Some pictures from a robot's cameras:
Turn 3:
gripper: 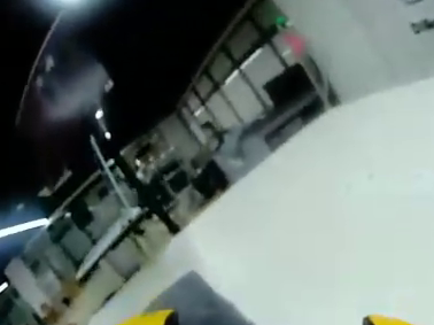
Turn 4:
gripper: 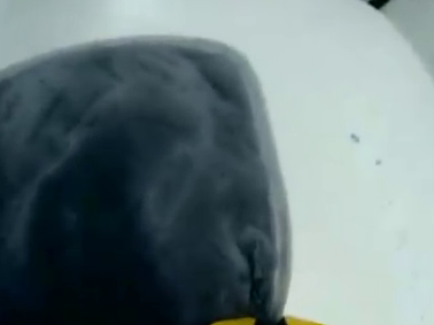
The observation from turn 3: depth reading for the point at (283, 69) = 359 cm
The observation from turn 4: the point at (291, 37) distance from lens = 24 cm
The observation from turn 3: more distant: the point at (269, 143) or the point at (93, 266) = the point at (269, 143)
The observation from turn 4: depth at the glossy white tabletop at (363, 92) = 25 cm
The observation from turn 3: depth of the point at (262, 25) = 339 cm
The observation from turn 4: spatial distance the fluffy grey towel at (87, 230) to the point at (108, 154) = 4 cm
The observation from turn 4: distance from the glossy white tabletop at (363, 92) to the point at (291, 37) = 11 cm
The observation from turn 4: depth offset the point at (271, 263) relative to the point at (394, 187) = -7 cm
